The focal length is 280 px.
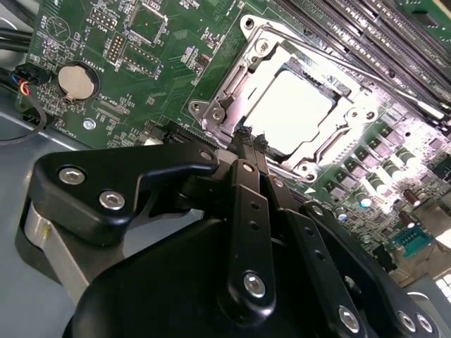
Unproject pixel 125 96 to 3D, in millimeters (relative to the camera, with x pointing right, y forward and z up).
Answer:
(-60, 169, 43)

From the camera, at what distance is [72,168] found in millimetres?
75

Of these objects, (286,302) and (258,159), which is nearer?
(286,302)

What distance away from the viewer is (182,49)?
155mm

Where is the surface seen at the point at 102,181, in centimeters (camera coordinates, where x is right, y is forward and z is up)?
(-3.3, 7.6, -0.4)

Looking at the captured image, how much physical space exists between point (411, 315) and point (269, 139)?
0.116 meters

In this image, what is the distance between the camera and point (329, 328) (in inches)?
2.38

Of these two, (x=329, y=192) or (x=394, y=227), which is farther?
(x=394, y=227)

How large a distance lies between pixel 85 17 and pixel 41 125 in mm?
66

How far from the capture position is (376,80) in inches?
6.38

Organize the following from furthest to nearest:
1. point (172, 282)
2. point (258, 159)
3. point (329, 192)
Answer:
point (329, 192)
point (258, 159)
point (172, 282)

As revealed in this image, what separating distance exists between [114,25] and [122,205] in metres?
0.120

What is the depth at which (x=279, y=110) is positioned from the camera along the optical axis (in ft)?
0.540

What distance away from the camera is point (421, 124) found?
7.02 inches

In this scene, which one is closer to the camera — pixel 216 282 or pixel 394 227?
pixel 216 282

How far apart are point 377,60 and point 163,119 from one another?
0.130 m

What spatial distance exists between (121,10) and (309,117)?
0.393 ft

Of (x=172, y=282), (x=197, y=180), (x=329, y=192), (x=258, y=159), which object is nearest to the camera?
(x=172, y=282)

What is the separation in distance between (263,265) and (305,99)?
0.118 meters

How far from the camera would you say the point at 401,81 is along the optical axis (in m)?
0.162

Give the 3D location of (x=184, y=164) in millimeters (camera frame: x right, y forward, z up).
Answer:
(-14, 101, 1)

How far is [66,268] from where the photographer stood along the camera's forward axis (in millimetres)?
67

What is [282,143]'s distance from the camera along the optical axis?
177 millimetres
